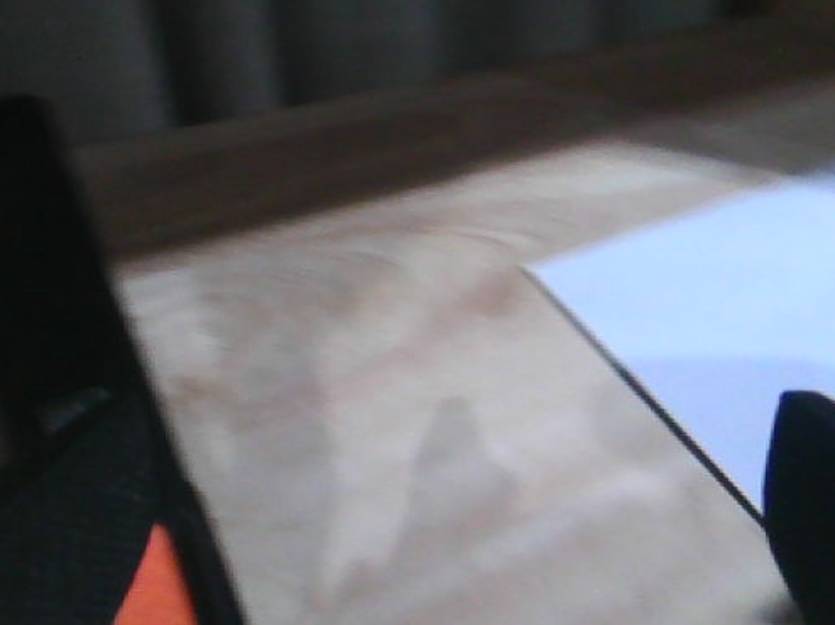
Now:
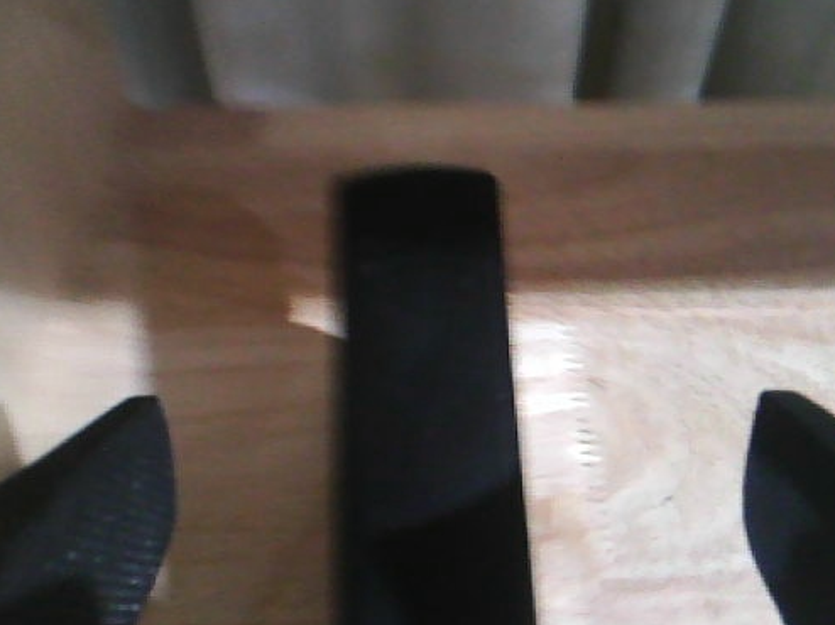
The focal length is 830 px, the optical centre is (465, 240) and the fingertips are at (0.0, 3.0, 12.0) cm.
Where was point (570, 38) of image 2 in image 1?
[149, 85]
